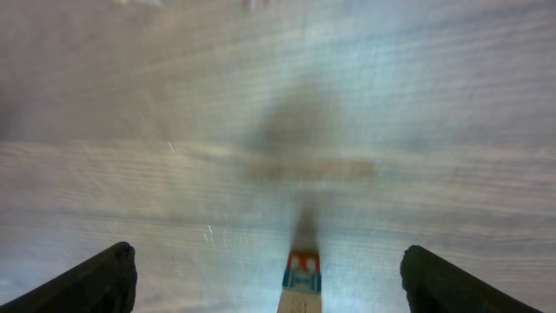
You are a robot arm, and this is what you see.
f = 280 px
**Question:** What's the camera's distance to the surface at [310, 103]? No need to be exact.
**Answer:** about 25 cm

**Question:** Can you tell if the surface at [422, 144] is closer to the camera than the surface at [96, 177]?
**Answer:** yes

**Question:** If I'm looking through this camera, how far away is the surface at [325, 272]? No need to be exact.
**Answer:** about 27 cm

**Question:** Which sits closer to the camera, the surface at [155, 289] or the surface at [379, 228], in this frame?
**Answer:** the surface at [379, 228]

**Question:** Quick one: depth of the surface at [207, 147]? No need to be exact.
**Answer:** about 27 cm

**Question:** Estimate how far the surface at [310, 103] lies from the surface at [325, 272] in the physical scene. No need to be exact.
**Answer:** about 16 cm

